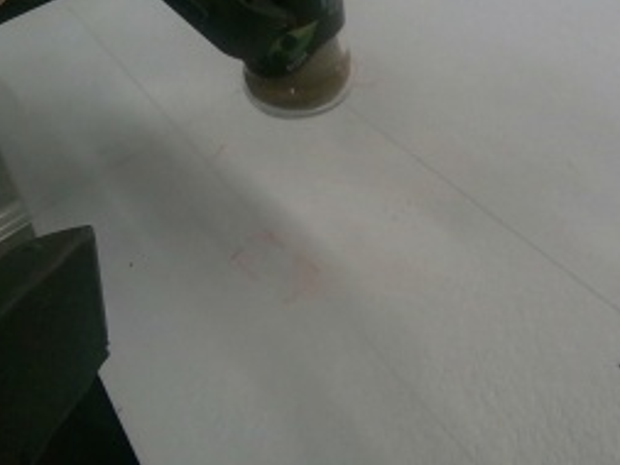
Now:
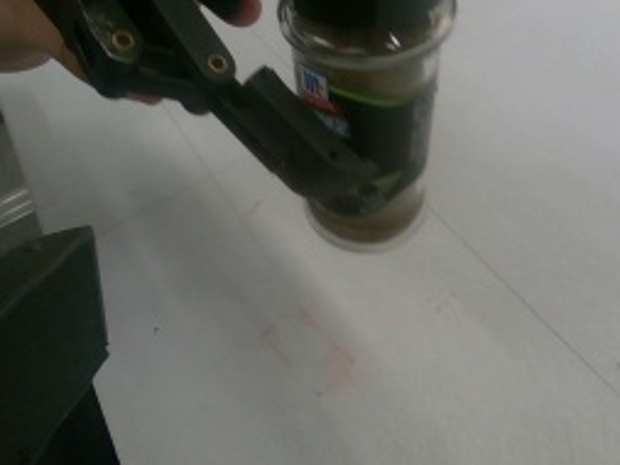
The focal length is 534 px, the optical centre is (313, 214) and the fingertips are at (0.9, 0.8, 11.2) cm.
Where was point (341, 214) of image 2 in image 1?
[271, 76]
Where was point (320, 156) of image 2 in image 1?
[235, 0]
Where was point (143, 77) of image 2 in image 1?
out of view
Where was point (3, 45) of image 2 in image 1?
out of view
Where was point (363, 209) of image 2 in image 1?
[289, 66]
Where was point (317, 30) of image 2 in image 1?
out of view
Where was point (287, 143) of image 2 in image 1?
out of view
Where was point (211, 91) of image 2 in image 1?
out of view
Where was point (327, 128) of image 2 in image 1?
out of view
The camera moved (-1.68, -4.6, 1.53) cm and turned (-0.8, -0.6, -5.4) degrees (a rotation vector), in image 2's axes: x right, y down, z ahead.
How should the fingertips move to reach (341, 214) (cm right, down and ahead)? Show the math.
Match in image 1: (271, 76)
Lens distortion: small
With the camera's turn undone = (271, 76) rotated by (0.8, 0.6, 5.4) degrees = (290, 65)
Shift in y = 65 - 214 = -149 px
Pixels from centre = 65 - 214 = -149 px
Depth = (focal length · move down - pixels from centre · move ahead) / shift = (534 · (-4.6) - (-149) · 1.53) / (-149) = (-2456.4 - (-227.97)) / (-149) = -2228.43 / (-149) = 15.0 cm
Right of the camera = (x - centre x) · depth / focal length = (341 - 313) · 15.0 / 534 = 0.8 cm
Down from the camera = (y - centre y) · depth / focal length = (214 - 214) · 15.0 / 534 = 0.0 cm
Offset = (right, down, depth) - fingertips = (0.8, 0.0, 15.0) - (0.9, 0.8, 11.2) = (-0.1, -0.8, 3.8) cm
Is that point where the fingertips would close? no
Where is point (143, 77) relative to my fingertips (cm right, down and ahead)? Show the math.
Match in image 1: out of view, so can't triangulate
Depth by eye ≈ 13.1 cm
Right of the camera = (x - centre x) · depth / focal length = (143 - 313) · 13.1 / 534 = -4.2 cm
Down from the camera = (y - centre y) · depth / focal length = (77 - 214) · 13.1 / 534 = -3.4 cm
Offset = (right, down, depth) - fingertips = (-4.2, -3.4, 13.1) - (0.9, 0.8, 11.2) = (-5.1, -4.2, 1.9) cm
Is that point where the fingertips would close? no
